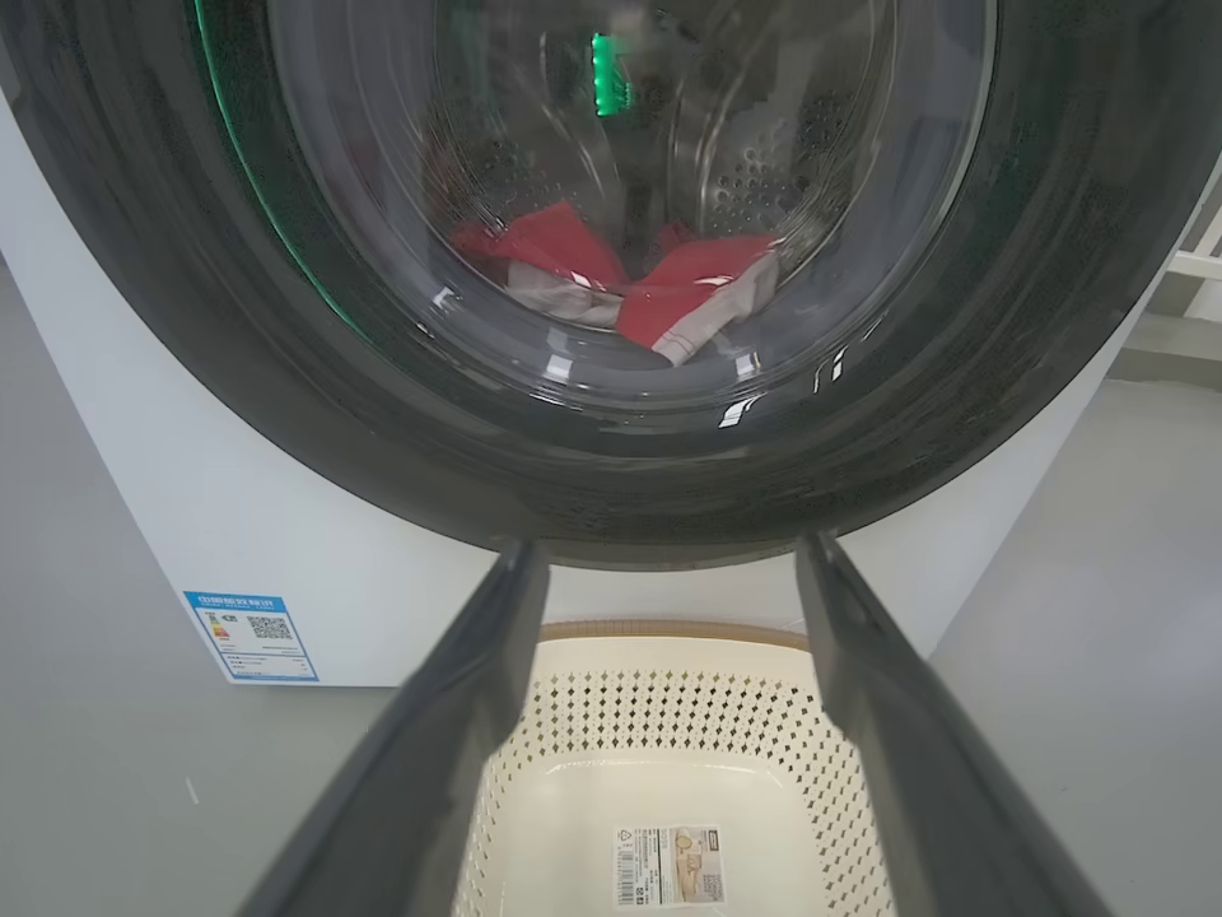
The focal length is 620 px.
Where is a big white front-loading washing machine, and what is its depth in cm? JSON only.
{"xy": [260, 510], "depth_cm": 40.0}
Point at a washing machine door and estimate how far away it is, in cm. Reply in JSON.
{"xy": [591, 496], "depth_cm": 36.1}
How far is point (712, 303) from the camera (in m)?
0.403
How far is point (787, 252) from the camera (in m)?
0.402
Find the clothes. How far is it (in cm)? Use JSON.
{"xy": [656, 285], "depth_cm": 41.7}
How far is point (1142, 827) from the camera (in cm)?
52.1
